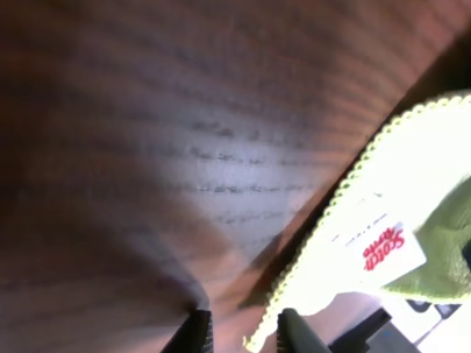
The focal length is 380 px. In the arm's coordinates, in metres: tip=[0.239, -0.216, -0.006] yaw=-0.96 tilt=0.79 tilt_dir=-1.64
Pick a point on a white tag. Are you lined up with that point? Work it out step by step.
White tag: at (375, 251)
Going straight down, the gripper lands at: (210, 295)
Gap right in the picture ~ 0.069 m
Gap up in the picture ~ -0.037 m (measured in the arm's xy plane; from this camera angle, the point appears above the landing spot)
Picture right, in the arm's axes = (cos(yaw), sin(yaw)) = (cos(-0.96), sin(-0.96)) = (0.574, -0.819)
Picture up, in the arm's axes = (-sin(yaw), cos(yaw)) = (0.819, 0.574)
Move = gap right * picture right + gap up * picture up = 0.069 * (0.574, -0.819) + (-0.037) * (0.819, 0.574) = (0.009, -0.078) m
New position = tip + move = (0.239, -0.216) + (0.009, -0.078) = (0.248, -0.294) m
Distance to move = sqrt(0.009**2 + (-0.078)**2) = 0.079 m
Lined up (within 0.02 m)? 0.079 >= 0.02, so no
